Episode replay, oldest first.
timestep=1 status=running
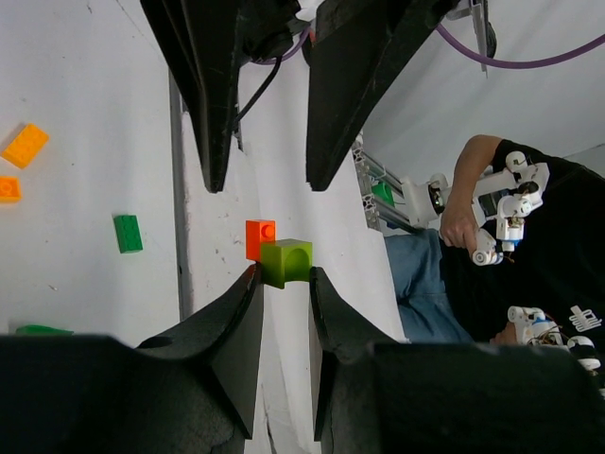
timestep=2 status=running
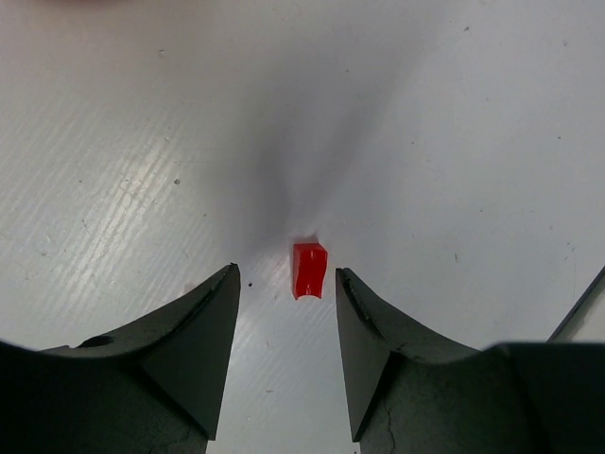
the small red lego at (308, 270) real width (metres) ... 0.02
